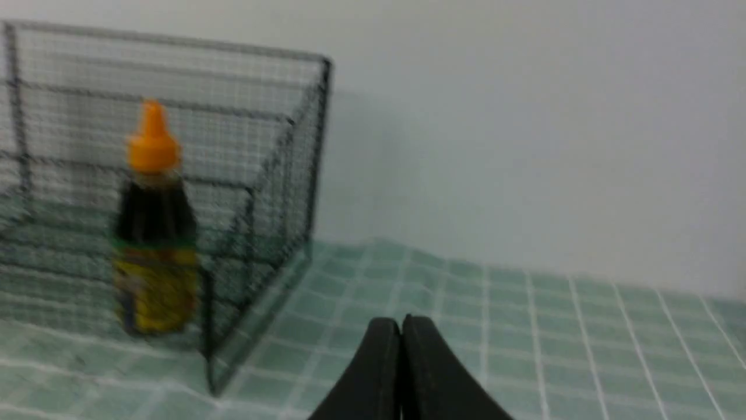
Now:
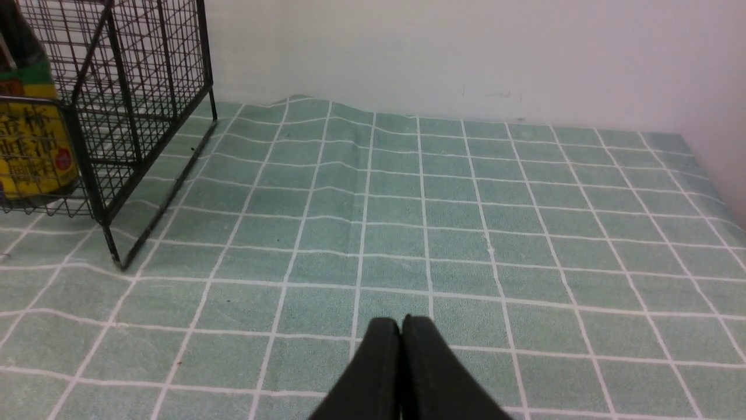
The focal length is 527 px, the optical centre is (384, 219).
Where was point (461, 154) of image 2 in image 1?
[524, 306]
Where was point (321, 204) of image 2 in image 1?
hidden
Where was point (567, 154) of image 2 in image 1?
[628, 315]
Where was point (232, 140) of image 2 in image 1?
[320, 279]
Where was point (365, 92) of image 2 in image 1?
[438, 240]
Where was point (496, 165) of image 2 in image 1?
[557, 321]
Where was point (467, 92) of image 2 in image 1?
[533, 247]
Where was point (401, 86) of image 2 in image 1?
[471, 237]
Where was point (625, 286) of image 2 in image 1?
out of view
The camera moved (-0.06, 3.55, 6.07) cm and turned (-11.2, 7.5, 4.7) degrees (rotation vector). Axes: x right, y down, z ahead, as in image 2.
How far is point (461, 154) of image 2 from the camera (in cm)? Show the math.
Match in image 1: (524, 306)
Lens distortion: small
Without the rotation = (524, 306) rotated by (11.2, -7.5, -4.7) degrees = (453, 193)
Disparity in y = 193 - 154 = 39 px
Pixels from centre = 193 - 219 = -26 px
Depth = (focal length * move down - pixels from centre * move ahead) / disparity = (527 * 3.55 - (-26) * 6.07) / 39 = (1870.85 - (-157.82)) / 39 = 2028.67 / 39 = 52.0 cm
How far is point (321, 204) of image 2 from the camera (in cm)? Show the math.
Match in image 1: hidden, so can't triangulate
Depth ≈ 43.5 cm
